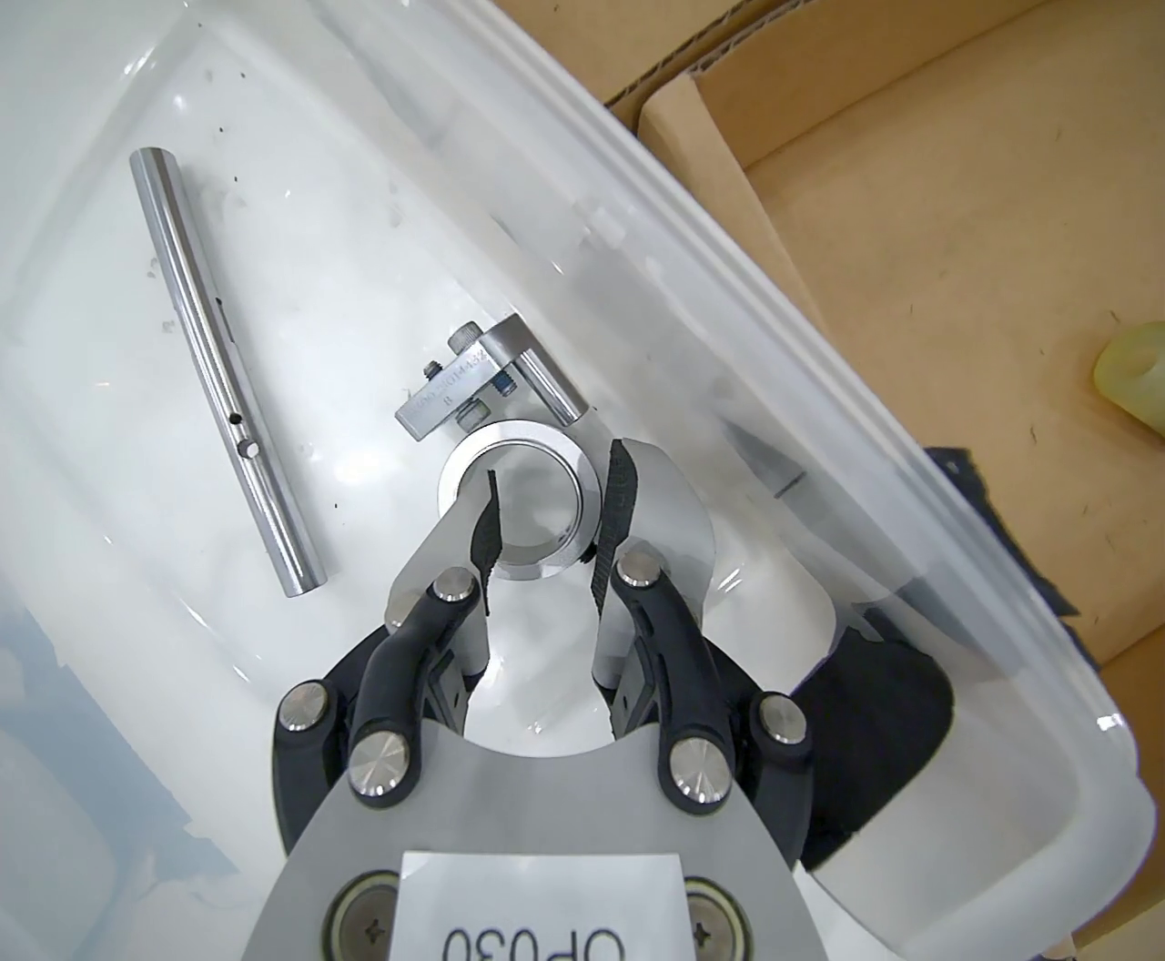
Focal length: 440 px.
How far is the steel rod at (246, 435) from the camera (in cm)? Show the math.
Real size ~ 15.3 cm
Opposite edges: (143, 149), (304, 593)
Size in the image = sqrt((304 - 143)**2 + (593 - 149)**2) = 472 px
Depth = focal length * real size / size in the image = 440 * 15.3 / 472 = 14.3 cm
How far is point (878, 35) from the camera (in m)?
0.08
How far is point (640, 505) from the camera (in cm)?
9.8
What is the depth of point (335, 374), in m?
0.14
